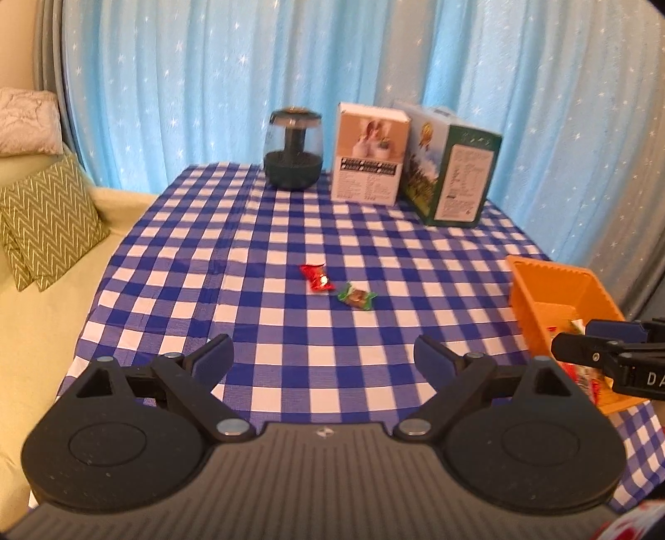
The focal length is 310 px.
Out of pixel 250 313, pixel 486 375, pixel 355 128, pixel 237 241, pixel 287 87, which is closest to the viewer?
pixel 486 375

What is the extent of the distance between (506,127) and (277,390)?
0.932 m

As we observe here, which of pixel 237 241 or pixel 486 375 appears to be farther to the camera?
pixel 237 241

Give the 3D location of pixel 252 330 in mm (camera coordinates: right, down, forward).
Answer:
(-81, 77, 339)

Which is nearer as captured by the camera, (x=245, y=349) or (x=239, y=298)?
(x=245, y=349)

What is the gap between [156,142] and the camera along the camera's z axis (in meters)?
0.949

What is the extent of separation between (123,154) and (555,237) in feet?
5.342

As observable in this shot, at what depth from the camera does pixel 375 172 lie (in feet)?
1.920

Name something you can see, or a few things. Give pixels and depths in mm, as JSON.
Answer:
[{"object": "tablecloth", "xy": [290, 232], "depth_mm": 505}, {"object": "red candy", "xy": [316, 278], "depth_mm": 402}]

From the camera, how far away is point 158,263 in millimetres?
406

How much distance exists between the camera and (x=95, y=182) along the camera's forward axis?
106.7 cm

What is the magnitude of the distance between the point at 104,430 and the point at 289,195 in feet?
1.958

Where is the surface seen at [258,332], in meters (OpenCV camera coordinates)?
(-0.073, 0.079, 0.339)

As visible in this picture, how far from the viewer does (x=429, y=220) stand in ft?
1.850

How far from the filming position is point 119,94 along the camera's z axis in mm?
838

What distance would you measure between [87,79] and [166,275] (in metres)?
1.097

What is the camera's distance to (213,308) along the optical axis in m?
0.357

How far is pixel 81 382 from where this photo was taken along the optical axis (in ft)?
0.215
